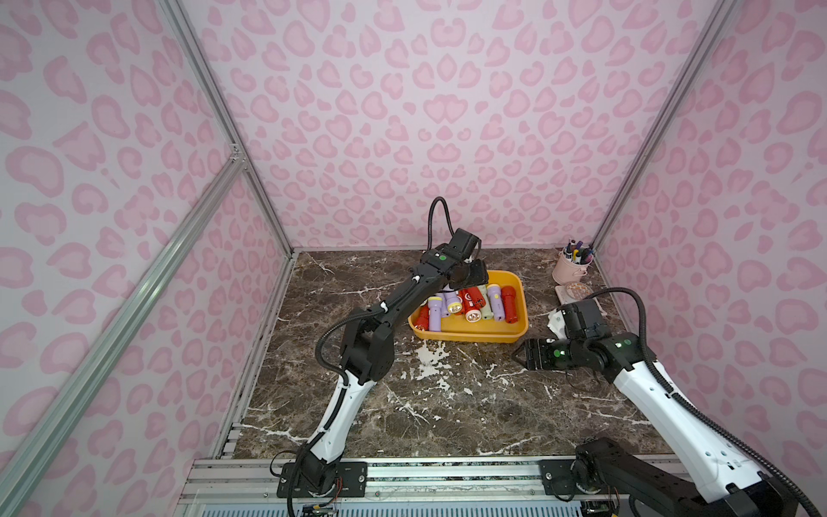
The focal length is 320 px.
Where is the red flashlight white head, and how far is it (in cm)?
(474, 314), 100.4 cm
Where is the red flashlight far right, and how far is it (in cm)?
(509, 293), 104.7 cm
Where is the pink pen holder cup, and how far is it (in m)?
(566, 272), 1.054 m
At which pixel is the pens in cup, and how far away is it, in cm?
(575, 252), 102.3 cm
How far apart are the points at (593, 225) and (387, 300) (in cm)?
93.5
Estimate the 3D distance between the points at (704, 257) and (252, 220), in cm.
129.0
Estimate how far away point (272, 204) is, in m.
1.10
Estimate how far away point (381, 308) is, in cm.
59.5
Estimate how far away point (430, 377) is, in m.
0.91
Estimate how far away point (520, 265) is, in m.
1.18
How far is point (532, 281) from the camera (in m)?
1.13
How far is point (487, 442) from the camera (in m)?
0.80
